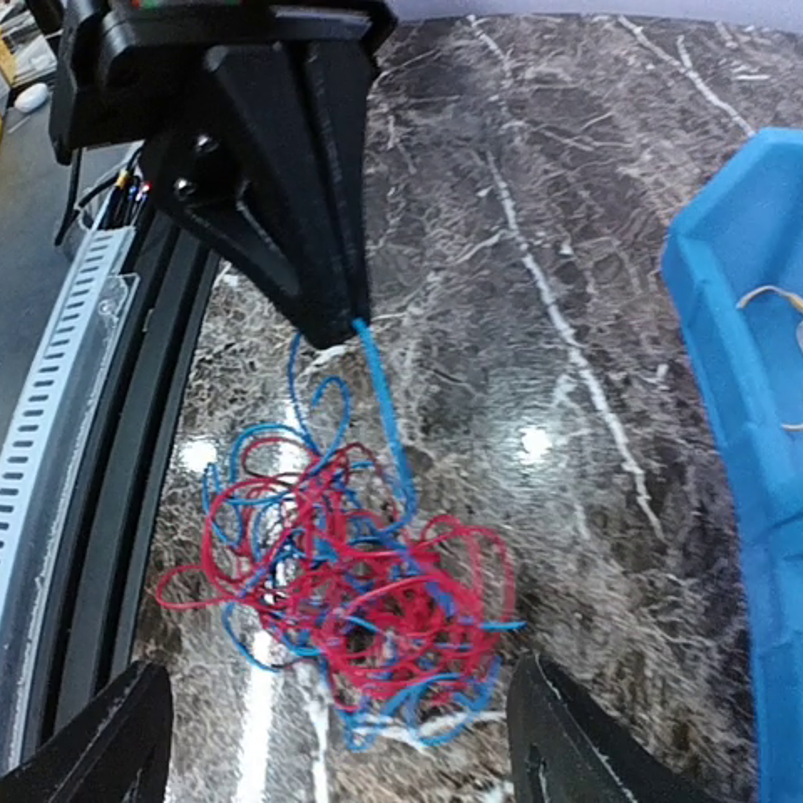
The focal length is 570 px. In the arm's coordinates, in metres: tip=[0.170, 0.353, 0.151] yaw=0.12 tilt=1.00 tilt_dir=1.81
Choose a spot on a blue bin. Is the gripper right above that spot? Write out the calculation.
Blue bin: at (793, 216)
Where the gripper would land: (401, 705)
Offset right in the image ≈ 0.210 m
Offset up in the image ≈ 0.178 m
Image right, in the arm's axes = (cos(yaw), sin(yaw)) = (cos(0.12), sin(0.12)) = (0.993, 0.120)
Image up, in the arm's axes = (-sin(yaw), cos(yaw)) = (-0.120, 0.993)
Move = offset right × image right + offset up × image up = 0.210 × (0.993, 0.120) + 0.178 × (-0.120, 0.993) = (0.187, 0.202) m
New position = tip + move = (0.170, 0.353) + (0.187, 0.202) = (0.357, 0.555) m
Length of the move = √(0.187² + 0.202²) = 0.275 m
Lined up (within 0.02 m)? 0.275 ≥ 0.02, so no
